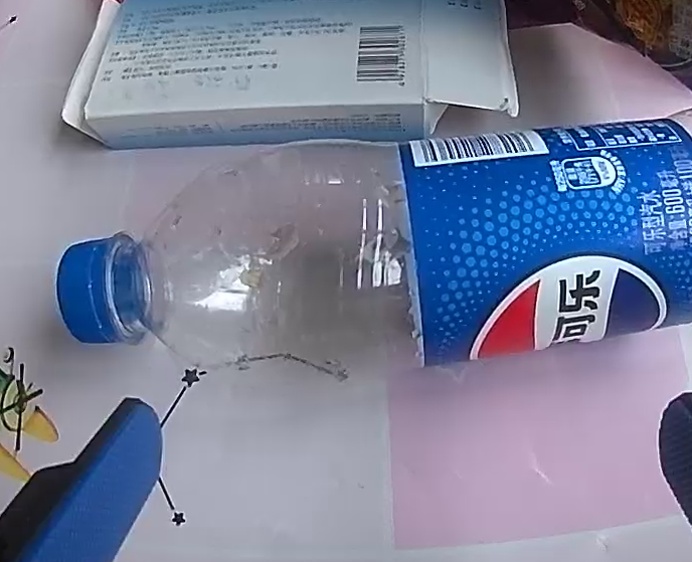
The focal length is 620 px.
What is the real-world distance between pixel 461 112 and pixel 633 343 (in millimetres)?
108

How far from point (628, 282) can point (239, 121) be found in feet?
0.48

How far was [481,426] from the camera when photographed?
0.17m

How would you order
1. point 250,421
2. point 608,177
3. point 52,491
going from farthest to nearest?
point 250,421
point 608,177
point 52,491

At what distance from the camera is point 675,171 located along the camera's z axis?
0.446 ft

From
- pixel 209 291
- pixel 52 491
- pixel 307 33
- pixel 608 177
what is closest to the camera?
pixel 52 491

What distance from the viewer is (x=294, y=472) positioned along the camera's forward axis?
17.3cm

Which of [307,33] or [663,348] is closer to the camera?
[663,348]

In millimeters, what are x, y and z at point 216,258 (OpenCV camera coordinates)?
(-33, -5, 157)

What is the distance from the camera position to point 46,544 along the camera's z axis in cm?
7.2

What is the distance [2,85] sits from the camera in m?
0.27

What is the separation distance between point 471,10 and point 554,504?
0.585ft

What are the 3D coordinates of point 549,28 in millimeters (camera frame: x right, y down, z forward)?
(89, -112, 248)

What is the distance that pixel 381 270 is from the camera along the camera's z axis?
14.3 centimetres

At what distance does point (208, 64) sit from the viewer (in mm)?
219

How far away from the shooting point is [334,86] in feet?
0.68

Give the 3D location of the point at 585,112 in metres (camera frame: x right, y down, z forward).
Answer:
(0.094, -0.066, 0.224)

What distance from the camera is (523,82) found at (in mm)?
234

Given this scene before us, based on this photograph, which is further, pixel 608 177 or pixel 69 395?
pixel 69 395

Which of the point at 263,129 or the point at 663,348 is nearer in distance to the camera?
the point at 663,348

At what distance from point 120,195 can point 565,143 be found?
0.541 feet

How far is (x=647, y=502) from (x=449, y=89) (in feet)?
0.49

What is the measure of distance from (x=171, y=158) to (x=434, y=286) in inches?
5.42
